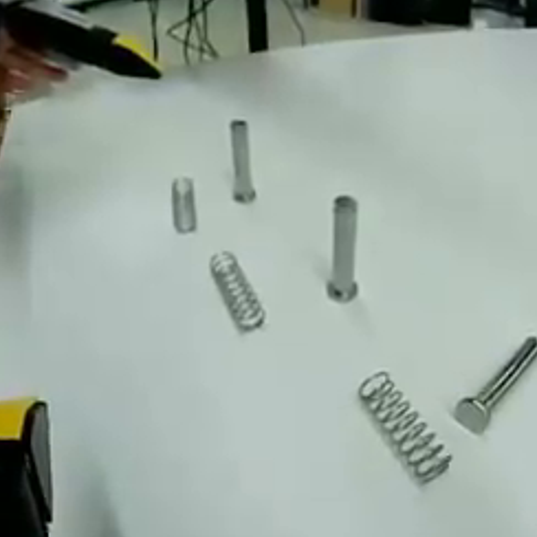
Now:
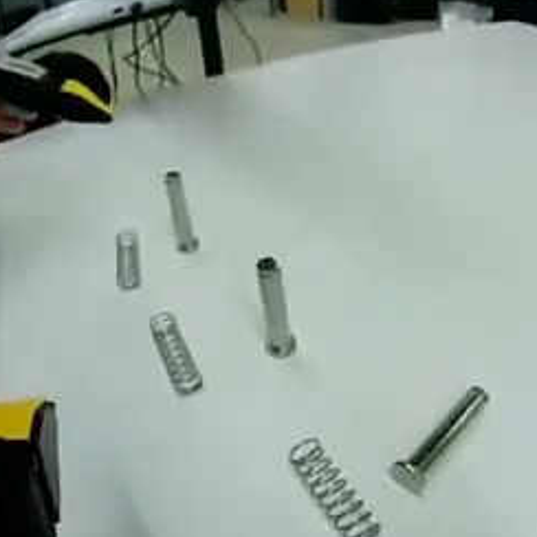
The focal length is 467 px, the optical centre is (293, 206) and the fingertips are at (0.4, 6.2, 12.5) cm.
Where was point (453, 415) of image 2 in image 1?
[514, 359]
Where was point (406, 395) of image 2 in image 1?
[465, 342]
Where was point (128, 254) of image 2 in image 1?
[184, 200]
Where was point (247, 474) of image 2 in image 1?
[312, 409]
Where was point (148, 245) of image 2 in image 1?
[203, 193]
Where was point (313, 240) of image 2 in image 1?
[369, 199]
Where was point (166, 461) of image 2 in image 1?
[225, 395]
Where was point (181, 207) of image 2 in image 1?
[243, 157]
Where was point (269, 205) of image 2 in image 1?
[323, 168]
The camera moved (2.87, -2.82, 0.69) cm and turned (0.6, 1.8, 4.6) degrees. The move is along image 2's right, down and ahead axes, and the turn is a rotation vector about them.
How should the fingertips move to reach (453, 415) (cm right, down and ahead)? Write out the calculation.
Match in image 1: (514, 359)
Lens distortion: too large to triangulate
Depth ≈ 18.8 cm
Right of the camera ≈ 7.3 cm
Down from the camera ≈ 9.5 cm
Offset = (right, down, depth) − fingertips = (7.3, 9.5, 18.8) − (0.4, 6.2, 12.5) = (6.9, 3.3, 6.3) cm
If I closed now, would that point be between the fingertips? no
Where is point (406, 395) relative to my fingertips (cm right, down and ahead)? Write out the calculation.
Match in image 1: (465, 342)
Lens distortion: too large to triangulate
Depth ≈ 20.8 cm
Right of the camera ≈ 5.4 cm
Down from the camera ≈ 9.1 cm
Offset = (right, down, depth) − fingertips = (5.4, 9.1, 20.8) − (0.4, 6.2, 12.5) = (5.0, 2.9, 8.3) cm
If I closed now, would that point be between the fingertips? no
